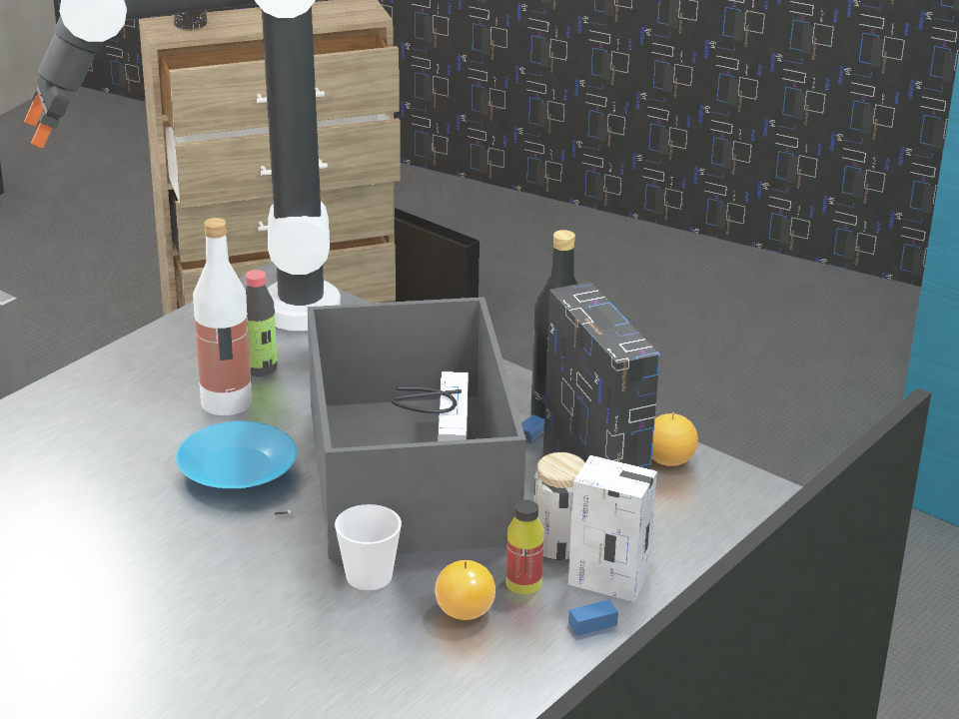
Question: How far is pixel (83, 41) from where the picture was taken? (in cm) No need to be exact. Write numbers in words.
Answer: two hundred seventy-three centimetres

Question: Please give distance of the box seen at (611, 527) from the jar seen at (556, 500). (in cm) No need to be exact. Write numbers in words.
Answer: ten centimetres

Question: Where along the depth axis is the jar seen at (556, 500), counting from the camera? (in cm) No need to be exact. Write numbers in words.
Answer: two hundred forty centimetres

